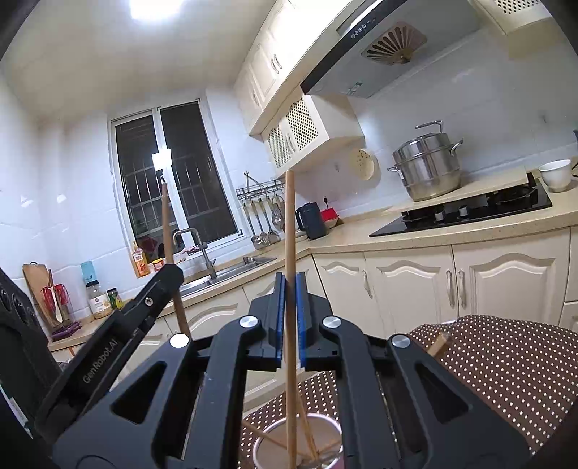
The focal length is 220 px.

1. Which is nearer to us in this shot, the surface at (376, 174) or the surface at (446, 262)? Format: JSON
{"answer": "surface at (446, 262)"}
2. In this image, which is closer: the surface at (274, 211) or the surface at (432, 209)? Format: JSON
{"answer": "surface at (432, 209)"}
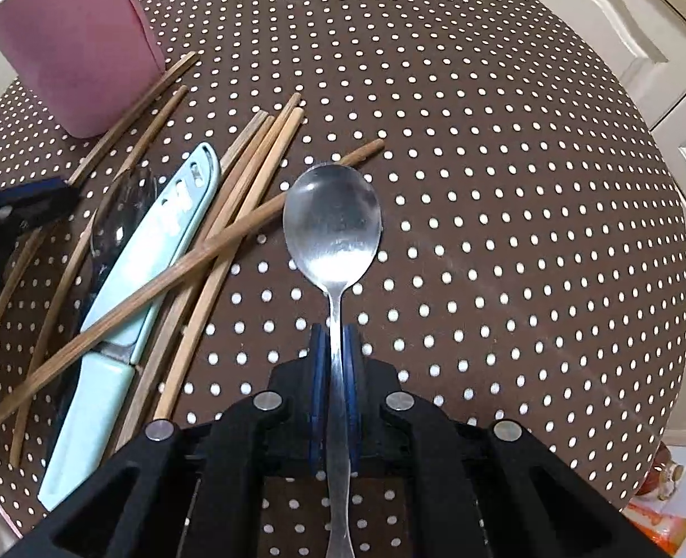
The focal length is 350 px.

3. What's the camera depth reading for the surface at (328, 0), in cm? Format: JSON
{"answer_cm": 18}
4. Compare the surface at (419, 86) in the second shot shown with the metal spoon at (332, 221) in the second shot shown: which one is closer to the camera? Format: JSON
{"answer": "metal spoon at (332, 221) in the second shot shown"}
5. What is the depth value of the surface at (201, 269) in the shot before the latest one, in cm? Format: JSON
{"answer_cm": 145}
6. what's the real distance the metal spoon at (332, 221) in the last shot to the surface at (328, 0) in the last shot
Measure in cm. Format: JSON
{"answer_cm": 17}
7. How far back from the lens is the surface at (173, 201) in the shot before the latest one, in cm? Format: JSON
{"answer_cm": 150}
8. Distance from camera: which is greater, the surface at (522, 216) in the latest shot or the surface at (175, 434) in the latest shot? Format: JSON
{"answer": "surface at (522, 216) in the latest shot"}
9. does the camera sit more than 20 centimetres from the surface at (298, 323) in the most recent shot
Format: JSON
{"answer": false}
